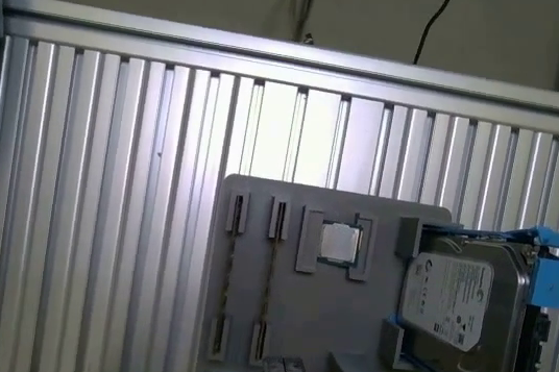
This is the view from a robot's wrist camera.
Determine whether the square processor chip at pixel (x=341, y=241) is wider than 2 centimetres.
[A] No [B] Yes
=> [B] Yes
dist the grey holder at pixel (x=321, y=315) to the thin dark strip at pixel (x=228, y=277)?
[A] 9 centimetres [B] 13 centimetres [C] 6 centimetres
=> [A] 9 centimetres
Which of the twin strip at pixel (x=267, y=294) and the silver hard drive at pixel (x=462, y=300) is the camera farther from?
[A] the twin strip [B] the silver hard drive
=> [A] the twin strip
